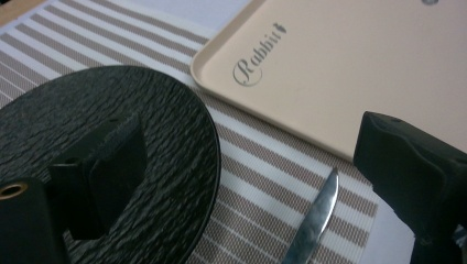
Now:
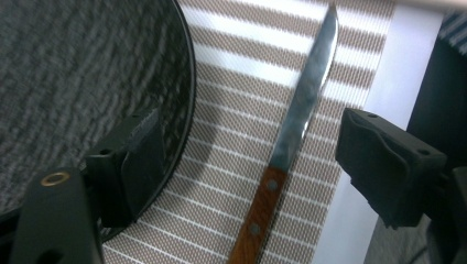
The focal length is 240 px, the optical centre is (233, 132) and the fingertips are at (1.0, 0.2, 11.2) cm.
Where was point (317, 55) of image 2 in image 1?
[320, 205]
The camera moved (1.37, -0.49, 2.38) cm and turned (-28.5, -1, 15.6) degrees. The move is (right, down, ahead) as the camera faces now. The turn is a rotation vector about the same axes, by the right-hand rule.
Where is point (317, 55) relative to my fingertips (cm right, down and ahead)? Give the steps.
In image 1: (320, 205)
Lens distortion: small
Without the rotation = (320, 205) rotated by (28.5, 1, -15.6) degrees = (325, 57)
Parallax in x = 325 − 317 = 8 px, too small to triangulate
Estimated depth ≈ 14.6 cm
Right of the camera = (x − centre x) × depth ÷ focal length = (317 − 233) × 14.6 ÷ 240 = 5.1 cm
Down from the camera = (y − centre y) × depth ÷ focal length = (55 − 132) × 14.6 ÷ 240 = -4.7 cm
From the fingertips = (right, down, depth) − fingertips = (5.1, -4.7, 14.6) − (1.0, 0.2, 11.2) = (4.1, -4.9, 3.4) cm
Between the fingers? no
